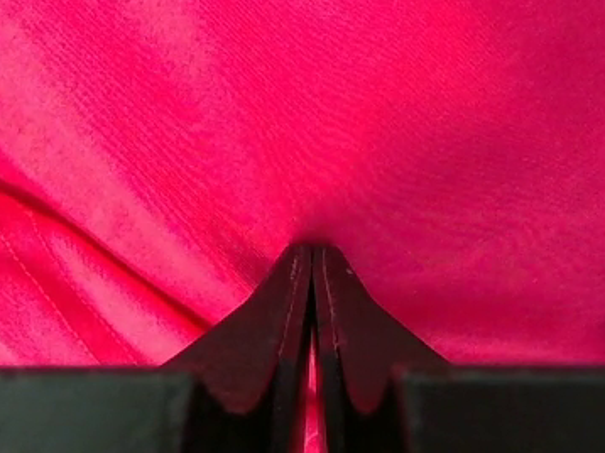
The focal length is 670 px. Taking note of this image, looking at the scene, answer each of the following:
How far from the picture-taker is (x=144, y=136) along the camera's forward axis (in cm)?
12.0

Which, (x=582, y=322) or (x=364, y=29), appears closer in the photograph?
(x=364, y=29)

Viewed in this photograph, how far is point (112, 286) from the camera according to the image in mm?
142

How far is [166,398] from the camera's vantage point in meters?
0.037

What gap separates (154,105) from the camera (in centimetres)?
11.8

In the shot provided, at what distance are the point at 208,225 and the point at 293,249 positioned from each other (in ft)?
0.056

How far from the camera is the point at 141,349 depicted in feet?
0.500

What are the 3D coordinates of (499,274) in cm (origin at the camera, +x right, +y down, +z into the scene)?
(3.8, 0.9, 13.0)

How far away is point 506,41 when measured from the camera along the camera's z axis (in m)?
0.104

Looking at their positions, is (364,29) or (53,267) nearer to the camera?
(364,29)

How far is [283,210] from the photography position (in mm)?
127

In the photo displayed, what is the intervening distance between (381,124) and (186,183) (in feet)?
0.124

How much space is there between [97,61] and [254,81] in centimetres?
2.8

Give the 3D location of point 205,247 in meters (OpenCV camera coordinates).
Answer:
(-0.019, 0.004, 0.132)

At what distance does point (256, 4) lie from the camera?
4.18 inches

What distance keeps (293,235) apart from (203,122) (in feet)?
0.094

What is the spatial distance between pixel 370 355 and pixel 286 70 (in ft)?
0.167

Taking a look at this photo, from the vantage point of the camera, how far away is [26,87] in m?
0.120

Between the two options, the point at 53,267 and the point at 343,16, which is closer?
the point at 343,16

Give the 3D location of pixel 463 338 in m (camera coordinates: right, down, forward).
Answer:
(0.035, 0.024, 0.145)
